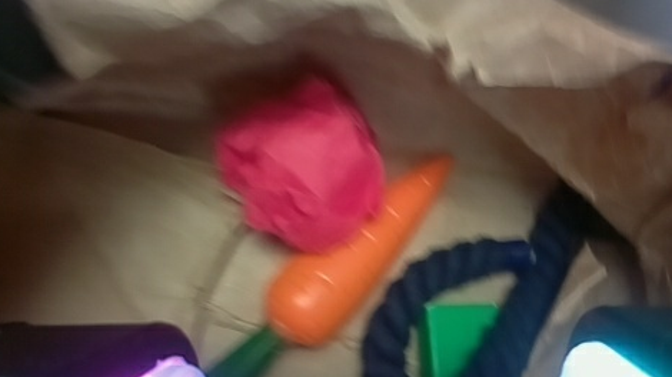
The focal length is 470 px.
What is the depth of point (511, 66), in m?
0.111
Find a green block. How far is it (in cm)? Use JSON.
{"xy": [451, 333], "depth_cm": 17.1}
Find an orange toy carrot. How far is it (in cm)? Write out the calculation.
Location: (316, 293)
Edge pixels: (300, 255), (358, 306)
Apparent span = sqrt((358 - 300)**2 + (306 - 255)**2) = 77 px
Real span ~ 2.7 cm
Depth = focal length * real span / apparent span = 470 * 2.7 / 77 = 16.5 cm
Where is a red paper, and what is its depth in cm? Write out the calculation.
Location: (300, 160)
Edge pixels: (268, 103), (344, 240)
Apparent span = sqrt((344 - 268)**2 + (240 - 103)**2) = 157 px
Real span ~ 5.1 cm
Depth = focal length * real span / apparent span = 470 * 5.1 / 157 = 15.3 cm
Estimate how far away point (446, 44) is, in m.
0.109
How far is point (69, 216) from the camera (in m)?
0.169
